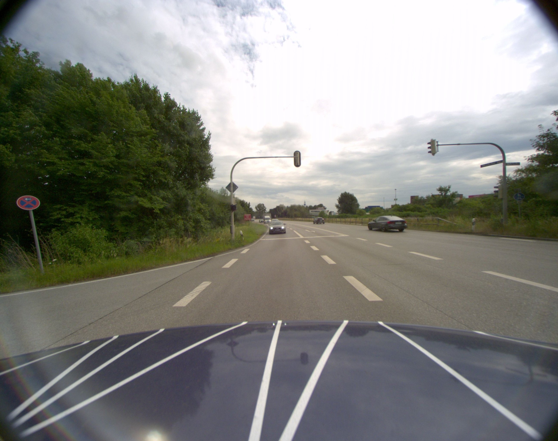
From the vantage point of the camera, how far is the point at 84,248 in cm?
730

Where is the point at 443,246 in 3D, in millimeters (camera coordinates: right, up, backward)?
(8071, -1153, -9683)

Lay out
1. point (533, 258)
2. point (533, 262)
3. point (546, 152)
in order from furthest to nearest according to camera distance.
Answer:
point (546, 152) > point (533, 258) > point (533, 262)

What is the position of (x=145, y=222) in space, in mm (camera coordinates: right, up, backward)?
(-7411, 11, -10800)

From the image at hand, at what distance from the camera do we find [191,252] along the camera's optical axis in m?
8.87

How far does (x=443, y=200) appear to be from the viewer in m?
45.4

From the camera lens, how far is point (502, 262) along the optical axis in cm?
626

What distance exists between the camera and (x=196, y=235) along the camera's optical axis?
48.3 feet

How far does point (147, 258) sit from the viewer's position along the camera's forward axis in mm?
7745

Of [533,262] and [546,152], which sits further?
[546,152]

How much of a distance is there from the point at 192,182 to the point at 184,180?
1.98m

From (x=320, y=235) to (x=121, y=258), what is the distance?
14.1 m

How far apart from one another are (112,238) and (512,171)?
3634 cm

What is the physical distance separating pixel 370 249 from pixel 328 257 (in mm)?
2993

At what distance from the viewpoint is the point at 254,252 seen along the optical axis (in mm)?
10385

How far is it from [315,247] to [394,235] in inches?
322

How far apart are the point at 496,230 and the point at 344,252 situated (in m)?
11.0

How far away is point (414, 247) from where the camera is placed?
9.68 m

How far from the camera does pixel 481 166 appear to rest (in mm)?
13330

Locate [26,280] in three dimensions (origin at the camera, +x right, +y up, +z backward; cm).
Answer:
(-710, -161, -549)

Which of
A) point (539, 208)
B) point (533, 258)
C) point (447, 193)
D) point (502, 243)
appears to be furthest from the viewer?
point (447, 193)

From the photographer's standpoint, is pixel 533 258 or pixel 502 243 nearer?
pixel 533 258
